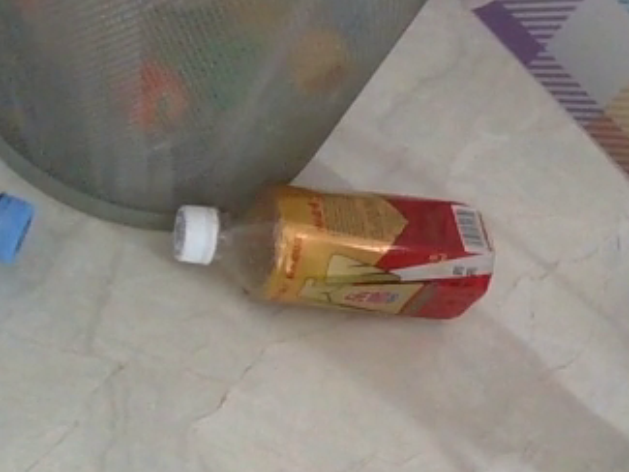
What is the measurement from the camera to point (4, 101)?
1.314 feet

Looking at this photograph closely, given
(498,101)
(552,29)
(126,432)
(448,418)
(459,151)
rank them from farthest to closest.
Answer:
(552,29), (498,101), (459,151), (448,418), (126,432)

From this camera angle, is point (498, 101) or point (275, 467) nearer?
point (275, 467)

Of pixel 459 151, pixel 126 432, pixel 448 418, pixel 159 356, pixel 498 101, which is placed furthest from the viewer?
pixel 498 101

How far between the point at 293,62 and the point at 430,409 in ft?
0.728

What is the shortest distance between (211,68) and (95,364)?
0.159m

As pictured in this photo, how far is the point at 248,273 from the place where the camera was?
1.396ft

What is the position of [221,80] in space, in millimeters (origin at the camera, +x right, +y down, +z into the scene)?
(-40, -69, 351)

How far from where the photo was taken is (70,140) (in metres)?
0.395

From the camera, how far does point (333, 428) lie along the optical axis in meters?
0.420

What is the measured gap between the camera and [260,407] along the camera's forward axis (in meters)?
0.412

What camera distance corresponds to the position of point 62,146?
400 mm

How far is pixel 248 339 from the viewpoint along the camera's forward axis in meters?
0.432

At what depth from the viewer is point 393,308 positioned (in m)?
0.453

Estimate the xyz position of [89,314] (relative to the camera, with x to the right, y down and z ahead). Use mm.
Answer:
(-114, 41, 406)

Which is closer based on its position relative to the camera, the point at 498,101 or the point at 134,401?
the point at 134,401

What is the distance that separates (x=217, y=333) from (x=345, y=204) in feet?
0.330

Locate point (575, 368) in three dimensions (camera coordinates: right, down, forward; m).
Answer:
(0.184, 0.094, 0.516)

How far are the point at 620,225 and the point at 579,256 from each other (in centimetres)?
7.4

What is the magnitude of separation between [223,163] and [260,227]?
0.039 m

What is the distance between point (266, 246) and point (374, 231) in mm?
61

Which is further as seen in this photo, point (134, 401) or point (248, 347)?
point (248, 347)

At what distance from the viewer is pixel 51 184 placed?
16.80 inches
